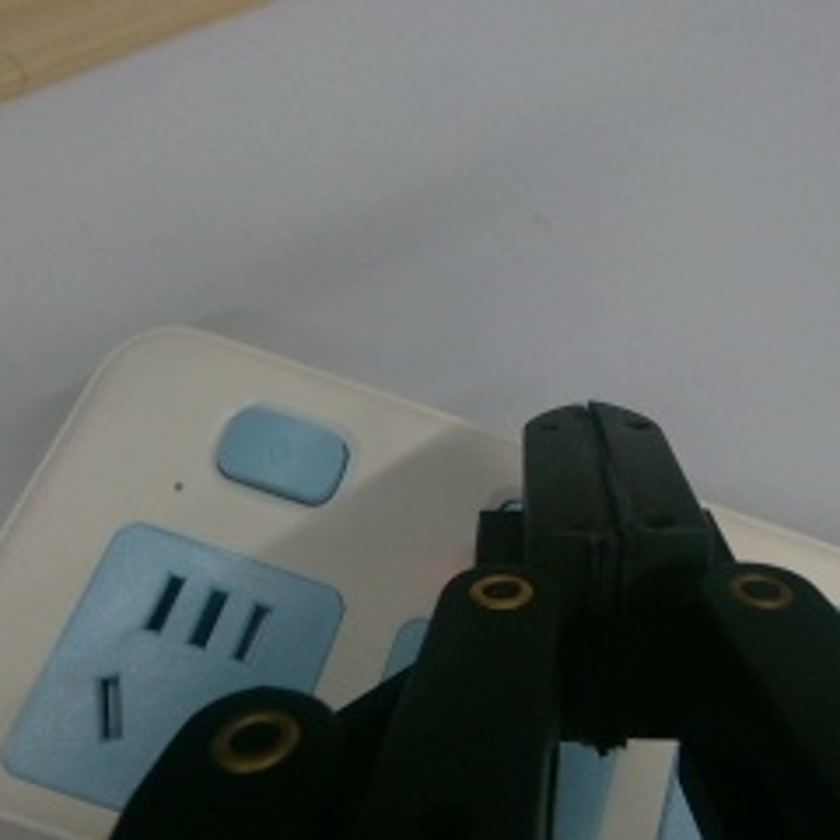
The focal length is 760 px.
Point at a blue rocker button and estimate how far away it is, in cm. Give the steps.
Pixel: (281, 460)
Endpoints: (221, 433), (344, 474)
Apparent size = √((344 − 221)² + (474 − 433)²) = 130 px
Actual size ≈ 1.9 cm
Depth = focal length × actual size / apparent size = 760 × 1.9 / 130 = 11.1 cm
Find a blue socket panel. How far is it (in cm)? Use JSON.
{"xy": [169, 677], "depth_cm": 10.1}
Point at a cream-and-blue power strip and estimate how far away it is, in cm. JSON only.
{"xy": [127, 526], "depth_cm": 10.7}
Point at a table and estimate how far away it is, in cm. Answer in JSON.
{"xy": [827, 211], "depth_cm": 18.5}
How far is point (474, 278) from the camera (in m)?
0.17
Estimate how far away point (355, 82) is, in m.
0.18
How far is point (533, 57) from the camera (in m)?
0.19
